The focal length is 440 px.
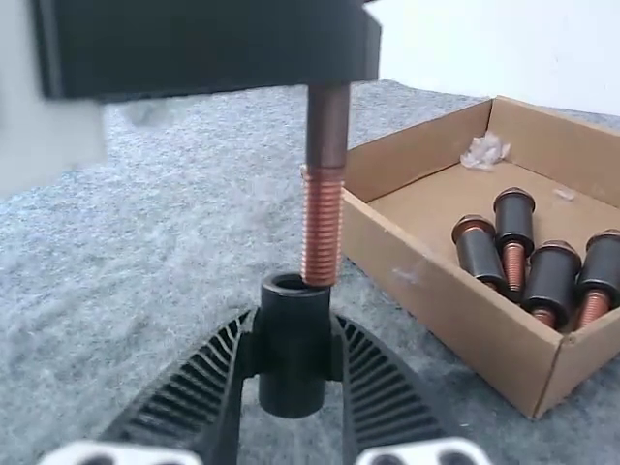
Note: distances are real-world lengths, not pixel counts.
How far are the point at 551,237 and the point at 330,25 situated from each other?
0.20 m

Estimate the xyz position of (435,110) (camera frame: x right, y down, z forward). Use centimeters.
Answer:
(10.7, -11.3, 40.4)

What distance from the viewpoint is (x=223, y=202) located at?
0.29m

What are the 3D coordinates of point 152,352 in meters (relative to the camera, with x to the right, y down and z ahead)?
(-0.074, 0.052, 0.192)

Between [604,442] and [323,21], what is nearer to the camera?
[323,21]

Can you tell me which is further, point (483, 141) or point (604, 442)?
point (483, 141)

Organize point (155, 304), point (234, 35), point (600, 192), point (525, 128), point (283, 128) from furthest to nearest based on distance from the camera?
point (283, 128) > point (525, 128) > point (600, 192) > point (155, 304) > point (234, 35)

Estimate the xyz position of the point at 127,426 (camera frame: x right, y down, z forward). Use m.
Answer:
(-0.035, 0.035, 0.079)

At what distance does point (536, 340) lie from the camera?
0.443 ft

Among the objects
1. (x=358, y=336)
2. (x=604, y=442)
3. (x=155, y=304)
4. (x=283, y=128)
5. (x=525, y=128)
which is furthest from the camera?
(x=283, y=128)

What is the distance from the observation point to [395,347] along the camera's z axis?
183 millimetres

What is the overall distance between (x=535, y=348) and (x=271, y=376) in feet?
0.27

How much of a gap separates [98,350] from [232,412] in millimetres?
134

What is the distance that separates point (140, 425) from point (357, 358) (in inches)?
1.87

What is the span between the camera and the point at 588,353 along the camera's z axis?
143 millimetres

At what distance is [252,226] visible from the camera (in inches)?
10.55

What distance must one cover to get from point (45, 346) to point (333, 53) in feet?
0.65

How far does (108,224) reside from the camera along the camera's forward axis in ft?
0.93

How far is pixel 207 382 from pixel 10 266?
22.5 centimetres

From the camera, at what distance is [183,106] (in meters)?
0.48

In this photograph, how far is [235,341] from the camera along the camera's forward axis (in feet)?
0.35

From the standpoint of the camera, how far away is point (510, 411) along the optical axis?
156 mm

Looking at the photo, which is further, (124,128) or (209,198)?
(124,128)
